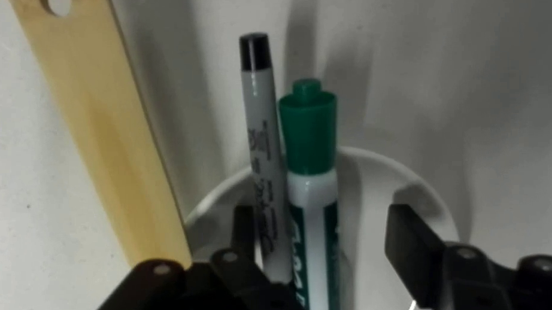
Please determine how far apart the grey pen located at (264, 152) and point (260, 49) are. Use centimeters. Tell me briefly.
My estimate is 3.5 cm.
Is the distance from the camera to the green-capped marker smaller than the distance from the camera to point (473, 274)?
Nope
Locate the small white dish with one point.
(379, 195)
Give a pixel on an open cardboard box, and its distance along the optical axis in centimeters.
I can't see the open cardboard box here.
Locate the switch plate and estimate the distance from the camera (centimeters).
I can't see the switch plate here.
